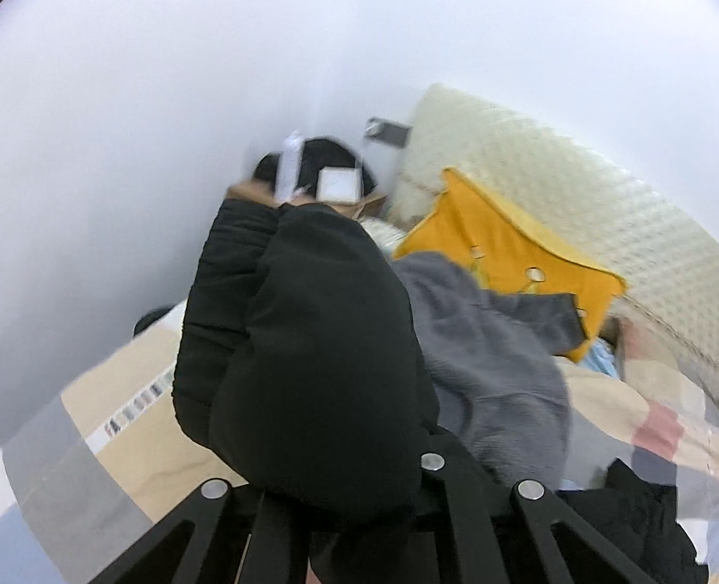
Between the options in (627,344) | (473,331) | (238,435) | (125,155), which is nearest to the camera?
(238,435)

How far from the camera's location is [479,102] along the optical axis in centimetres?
83.7

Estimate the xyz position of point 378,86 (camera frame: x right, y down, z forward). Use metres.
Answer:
(0.063, -0.777, 1.038)

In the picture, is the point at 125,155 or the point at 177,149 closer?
the point at 125,155

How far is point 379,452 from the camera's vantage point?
62mm

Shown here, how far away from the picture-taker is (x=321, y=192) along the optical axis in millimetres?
1043

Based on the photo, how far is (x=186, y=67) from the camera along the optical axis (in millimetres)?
632

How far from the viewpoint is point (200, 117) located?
2.550 ft

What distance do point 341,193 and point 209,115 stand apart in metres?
0.513

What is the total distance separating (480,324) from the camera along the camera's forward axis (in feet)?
1.936

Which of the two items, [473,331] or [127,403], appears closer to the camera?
[127,403]

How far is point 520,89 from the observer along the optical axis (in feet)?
2.623

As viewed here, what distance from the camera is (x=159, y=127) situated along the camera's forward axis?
67.7cm

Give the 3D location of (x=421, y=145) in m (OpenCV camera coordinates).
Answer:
(0.198, -0.481, 0.963)

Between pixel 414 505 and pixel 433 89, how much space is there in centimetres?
112.3

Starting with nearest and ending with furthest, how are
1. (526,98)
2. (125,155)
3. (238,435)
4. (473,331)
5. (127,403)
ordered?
(238,435) < (127,403) < (473,331) < (125,155) < (526,98)

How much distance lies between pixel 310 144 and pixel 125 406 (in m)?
1.140

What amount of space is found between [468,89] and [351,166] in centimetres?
50.6

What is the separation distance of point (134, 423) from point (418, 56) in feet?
4.188

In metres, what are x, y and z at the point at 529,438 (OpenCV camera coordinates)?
(0.230, 0.195, 0.359)

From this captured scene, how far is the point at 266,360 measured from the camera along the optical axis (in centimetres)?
7.1

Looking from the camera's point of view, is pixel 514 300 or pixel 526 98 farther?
pixel 526 98

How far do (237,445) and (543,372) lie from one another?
54.8 centimetres
